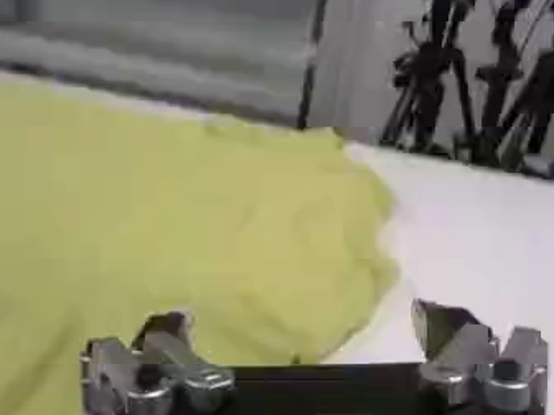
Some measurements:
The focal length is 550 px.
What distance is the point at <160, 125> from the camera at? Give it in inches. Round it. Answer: Somewhere near 20 in.
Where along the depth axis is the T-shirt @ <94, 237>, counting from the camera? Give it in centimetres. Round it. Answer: It's about 34 cm away.
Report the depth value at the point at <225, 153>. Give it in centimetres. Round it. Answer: It's about 47 cm away.
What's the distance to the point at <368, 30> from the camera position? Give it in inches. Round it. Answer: 61 in or so.
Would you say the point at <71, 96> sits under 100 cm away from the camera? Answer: yes
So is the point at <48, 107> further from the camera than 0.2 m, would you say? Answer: yes
